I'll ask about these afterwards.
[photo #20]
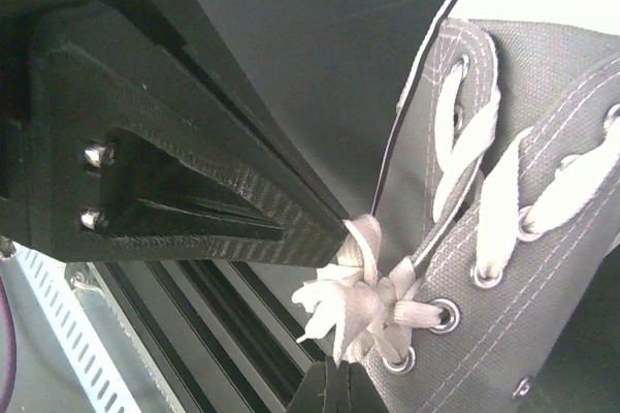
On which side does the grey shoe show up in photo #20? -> right
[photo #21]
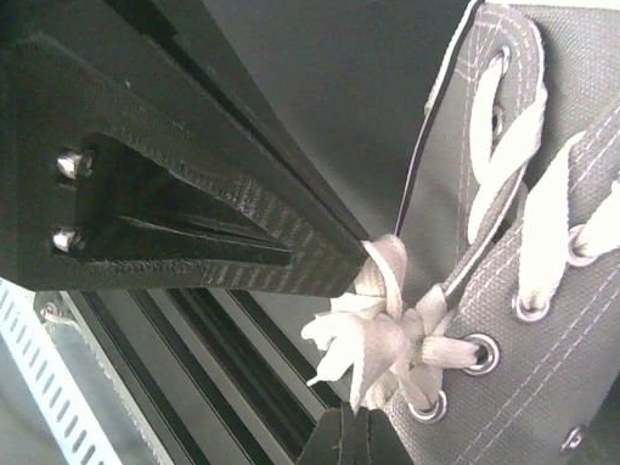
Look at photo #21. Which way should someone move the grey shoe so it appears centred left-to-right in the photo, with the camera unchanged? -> left
